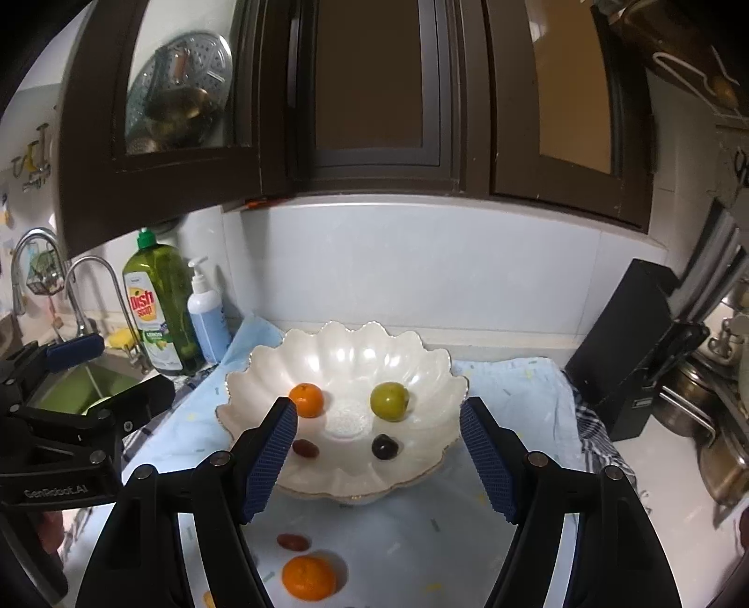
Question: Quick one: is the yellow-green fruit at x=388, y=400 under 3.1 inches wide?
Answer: yes

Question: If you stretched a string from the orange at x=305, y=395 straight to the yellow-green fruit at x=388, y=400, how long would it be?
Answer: 4.0 inches

